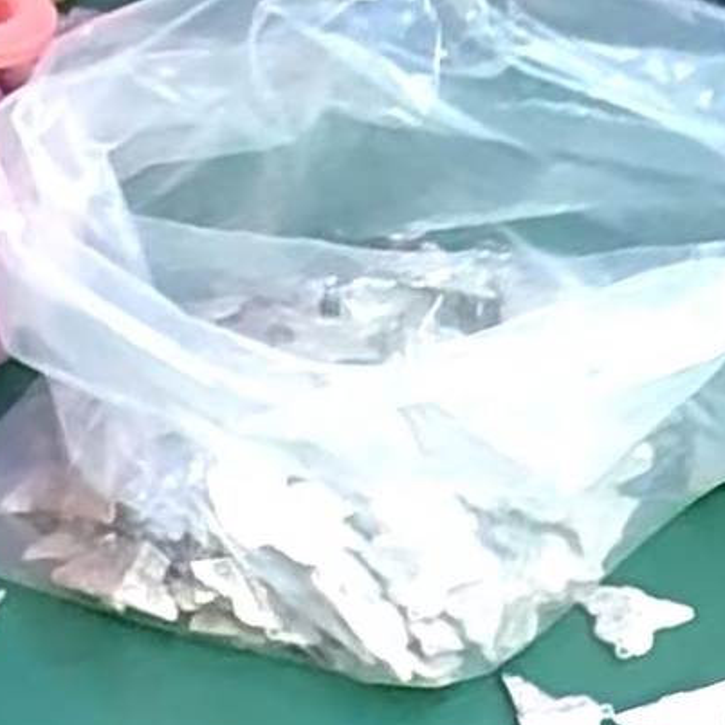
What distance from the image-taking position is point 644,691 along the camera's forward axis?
14.61 inches

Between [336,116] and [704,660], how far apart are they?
0.629ft

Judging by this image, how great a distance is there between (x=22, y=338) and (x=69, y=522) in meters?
0.096

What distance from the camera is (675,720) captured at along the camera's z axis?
1.178ft

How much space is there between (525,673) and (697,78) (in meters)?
0.169

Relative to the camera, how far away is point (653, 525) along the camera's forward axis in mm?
422

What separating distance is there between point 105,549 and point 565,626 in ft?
0.456

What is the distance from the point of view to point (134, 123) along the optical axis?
365 mm

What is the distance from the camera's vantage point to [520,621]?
381 mm

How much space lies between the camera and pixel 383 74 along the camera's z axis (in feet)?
1.248

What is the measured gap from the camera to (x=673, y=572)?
1.338ft

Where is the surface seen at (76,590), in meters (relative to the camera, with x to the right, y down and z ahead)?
(-0.084, 0.067, 0.382)

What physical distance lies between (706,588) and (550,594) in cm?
5.1

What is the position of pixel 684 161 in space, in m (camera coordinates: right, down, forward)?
(0.086, -0.053, 0.359)

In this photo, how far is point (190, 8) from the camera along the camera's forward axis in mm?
339

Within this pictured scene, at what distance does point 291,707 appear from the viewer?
1.167 feet

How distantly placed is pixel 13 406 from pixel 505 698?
19.2 cm

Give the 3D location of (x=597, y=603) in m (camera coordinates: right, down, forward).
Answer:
(0.071, 0.072, 0.393)
